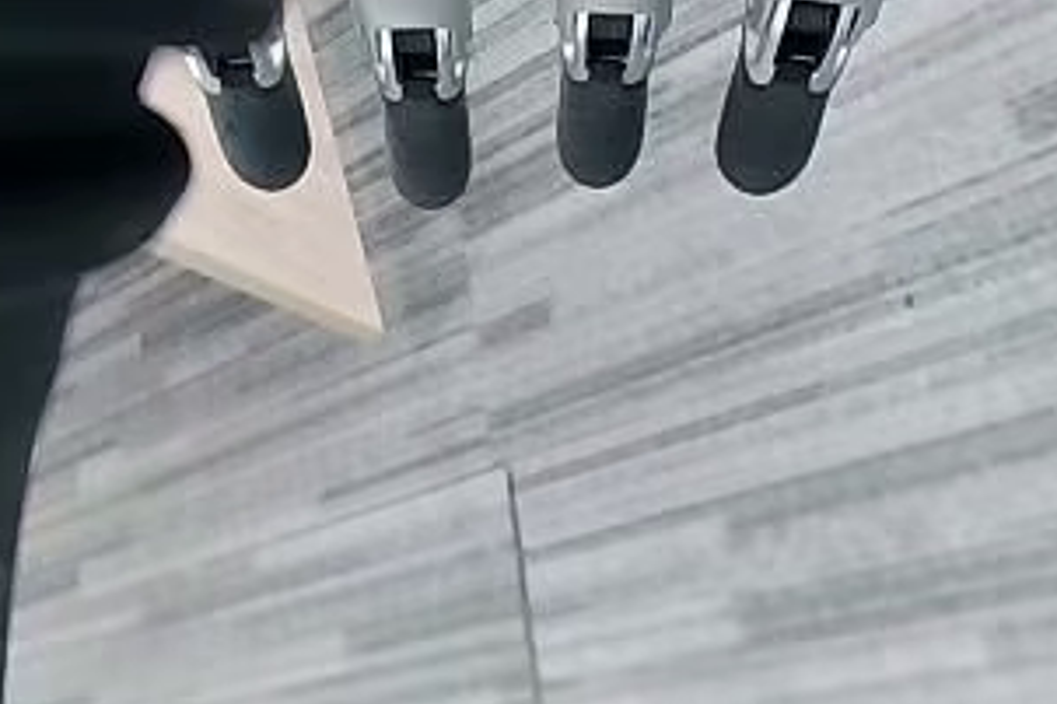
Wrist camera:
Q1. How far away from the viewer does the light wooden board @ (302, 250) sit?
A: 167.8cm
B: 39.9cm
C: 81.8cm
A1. C

